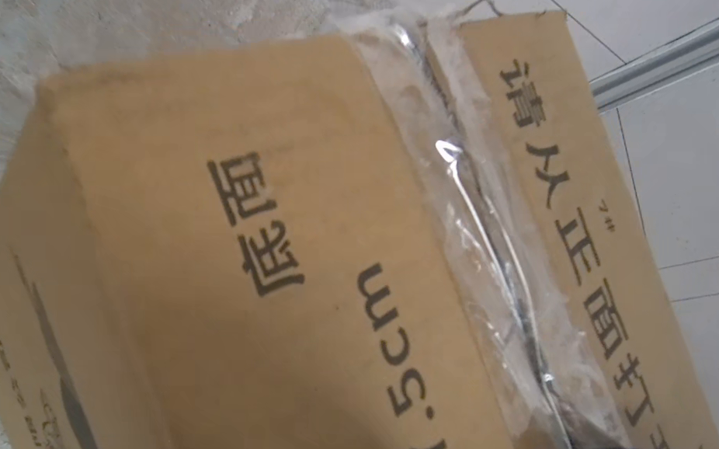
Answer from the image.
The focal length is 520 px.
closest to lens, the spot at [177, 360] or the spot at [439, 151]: The spot at [177, 360].
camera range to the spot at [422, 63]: 14.9 centimeters.
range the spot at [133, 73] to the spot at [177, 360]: 4.8 centimeters.
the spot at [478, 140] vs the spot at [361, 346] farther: The spot at [478, 140].
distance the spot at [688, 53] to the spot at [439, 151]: 69.6 centimeters.
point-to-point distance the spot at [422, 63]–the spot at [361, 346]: 7.7 centimeters.
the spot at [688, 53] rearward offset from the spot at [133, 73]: 64.6 centimeters.
